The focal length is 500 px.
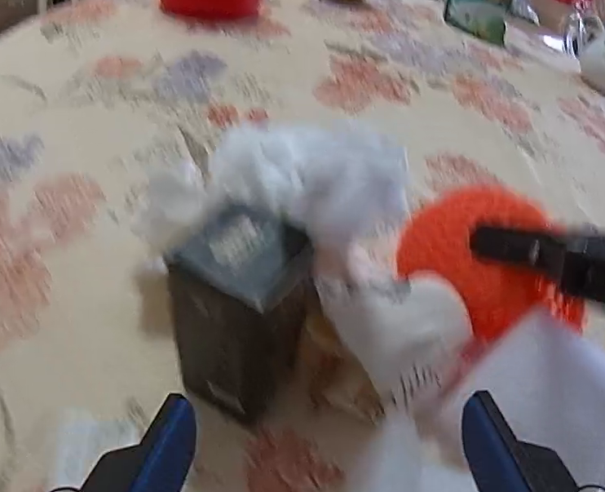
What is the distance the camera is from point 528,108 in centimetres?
60.2

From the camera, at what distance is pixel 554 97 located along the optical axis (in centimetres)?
68.1

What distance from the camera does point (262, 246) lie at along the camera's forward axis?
0.167 m

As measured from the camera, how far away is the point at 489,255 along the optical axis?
0.685ft

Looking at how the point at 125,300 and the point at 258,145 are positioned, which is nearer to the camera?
the point at 258,145

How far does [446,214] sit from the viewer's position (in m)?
0.235

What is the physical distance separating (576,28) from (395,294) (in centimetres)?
359.8

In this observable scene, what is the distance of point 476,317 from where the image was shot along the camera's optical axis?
0.218 m

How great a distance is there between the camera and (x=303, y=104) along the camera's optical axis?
453 millimetres

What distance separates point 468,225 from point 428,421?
0.095 meters

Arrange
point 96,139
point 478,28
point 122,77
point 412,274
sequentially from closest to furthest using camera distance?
point 412,274
point 96,139
point 122,77
point 478,28

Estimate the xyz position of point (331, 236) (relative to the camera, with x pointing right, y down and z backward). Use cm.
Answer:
(1.0, -0.3, -17.2)

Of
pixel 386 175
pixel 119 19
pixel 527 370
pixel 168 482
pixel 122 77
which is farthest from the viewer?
pixel 119 19

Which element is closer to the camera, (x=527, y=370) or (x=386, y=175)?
(x=386, y=175)

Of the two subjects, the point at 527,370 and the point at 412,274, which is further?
the point at 412,274

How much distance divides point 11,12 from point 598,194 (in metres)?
3.123

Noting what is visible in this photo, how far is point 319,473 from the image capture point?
0.197m

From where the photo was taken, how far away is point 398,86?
539 mm

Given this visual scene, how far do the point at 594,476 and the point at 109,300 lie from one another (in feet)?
0.788

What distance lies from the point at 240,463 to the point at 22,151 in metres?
0.272

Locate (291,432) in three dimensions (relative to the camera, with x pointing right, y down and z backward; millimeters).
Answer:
(-5, 81, -210)

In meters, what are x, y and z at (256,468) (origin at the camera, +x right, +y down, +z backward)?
(-0.020, 0.092, -0.194)

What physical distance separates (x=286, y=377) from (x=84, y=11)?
575 mm
